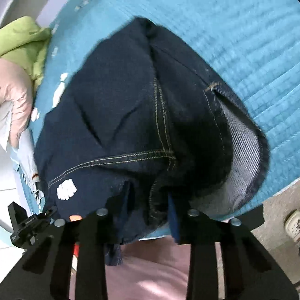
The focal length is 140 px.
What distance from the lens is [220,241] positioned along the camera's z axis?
0.06 metres

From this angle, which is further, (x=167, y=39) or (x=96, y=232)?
(x=167, y=39)

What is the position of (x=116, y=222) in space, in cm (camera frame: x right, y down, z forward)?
(-1.9, 4.3, 7.4)

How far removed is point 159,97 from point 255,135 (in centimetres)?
10.2

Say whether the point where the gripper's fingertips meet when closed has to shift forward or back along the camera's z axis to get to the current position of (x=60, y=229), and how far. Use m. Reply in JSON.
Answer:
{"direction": "back", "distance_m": 0.070}

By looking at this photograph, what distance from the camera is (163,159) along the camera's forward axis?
0.430 feet

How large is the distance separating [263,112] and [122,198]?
0.486 feet

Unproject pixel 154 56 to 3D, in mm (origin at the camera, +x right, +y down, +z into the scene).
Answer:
(6, -109, 140)

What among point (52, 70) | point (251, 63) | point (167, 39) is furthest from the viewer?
point (52, 70)

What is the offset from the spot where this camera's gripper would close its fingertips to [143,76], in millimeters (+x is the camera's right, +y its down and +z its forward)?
(-3, -118, 13)

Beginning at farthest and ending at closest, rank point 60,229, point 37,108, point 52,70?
1. point 37,108
2. point 52,70
3. point 60,229

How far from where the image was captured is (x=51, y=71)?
343 mm

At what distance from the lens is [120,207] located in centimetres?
8.7

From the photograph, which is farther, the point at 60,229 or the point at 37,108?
the point at 37,108

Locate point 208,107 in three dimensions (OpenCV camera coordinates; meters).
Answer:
(0.054, -0.039, 0.119)

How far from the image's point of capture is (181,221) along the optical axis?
0.07 metres

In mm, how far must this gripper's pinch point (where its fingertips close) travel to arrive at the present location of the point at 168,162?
34

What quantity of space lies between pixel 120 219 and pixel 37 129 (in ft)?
1.81

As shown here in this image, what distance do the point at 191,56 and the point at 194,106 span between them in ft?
0.20

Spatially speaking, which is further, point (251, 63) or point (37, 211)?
point (37, 211)

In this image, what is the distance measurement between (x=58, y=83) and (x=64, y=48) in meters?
0.14

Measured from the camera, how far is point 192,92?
124 millimetres

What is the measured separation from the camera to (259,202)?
0.346 feet

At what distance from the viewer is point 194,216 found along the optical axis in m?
0.07

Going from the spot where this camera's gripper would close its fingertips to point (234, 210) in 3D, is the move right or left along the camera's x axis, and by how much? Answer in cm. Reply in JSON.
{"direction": "right", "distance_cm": 9.0}

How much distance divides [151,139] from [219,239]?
0.10 m

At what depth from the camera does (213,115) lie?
11.8 centimetres
